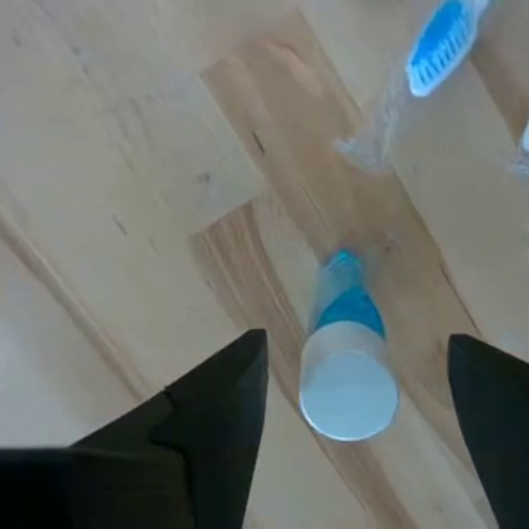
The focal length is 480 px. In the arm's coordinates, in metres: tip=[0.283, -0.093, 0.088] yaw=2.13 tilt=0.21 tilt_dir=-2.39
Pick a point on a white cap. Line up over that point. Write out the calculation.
White cap: pixel (346, 365)
Spot straight below the gripper: (359, 352)
Offset right in the picture ≈ -0.003 m
Offset up in the picture ≈ -0.001 m
Picture right, in the arm's axes = (cos(yaw), sin(yaw)) = (cos(2.13), sin(2.13)) = (-0.531, 0.848)
Picture up, in the arm's axes = (-sin(yaw), cos(yaw)) = (-0.848, -0.531)
Move = offset right * picture right + offset up * picture up = -0.003 * (-0.531, 0.848) + (-0.001) * (-0.848, -0.531) = (0.002, -0.002) m
Target = tip + move = (0.283, -0.093) + (0.002, -0.002) = (0.285, -0.095) m
Distance to move = sqrt(0.002^2 + (-0.002)^2) = 0.003 m
Lined up before the move (within 0.02 m)? 0.003 < 0.02, so yes
